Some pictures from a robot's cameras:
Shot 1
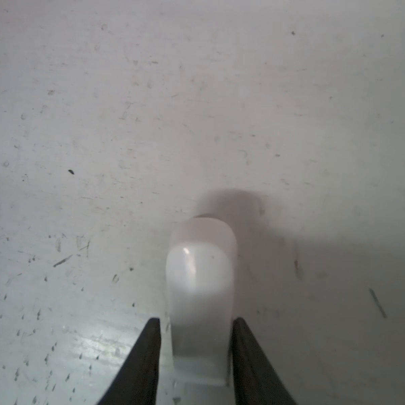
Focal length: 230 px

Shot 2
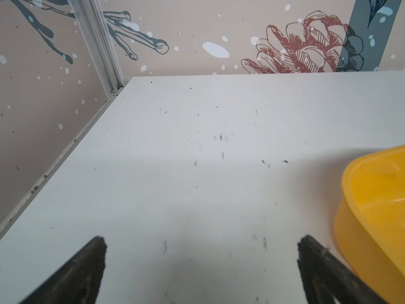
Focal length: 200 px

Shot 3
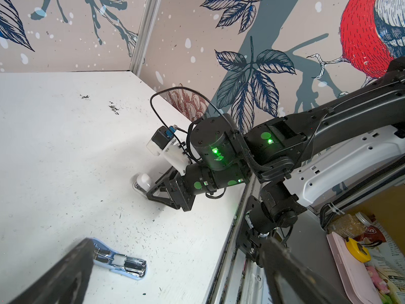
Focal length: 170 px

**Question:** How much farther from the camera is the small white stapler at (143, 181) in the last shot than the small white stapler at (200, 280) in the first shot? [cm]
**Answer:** 31.2cm

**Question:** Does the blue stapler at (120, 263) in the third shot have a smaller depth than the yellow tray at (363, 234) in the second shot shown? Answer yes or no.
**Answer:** no

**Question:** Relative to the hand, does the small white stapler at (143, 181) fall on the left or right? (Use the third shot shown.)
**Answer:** left

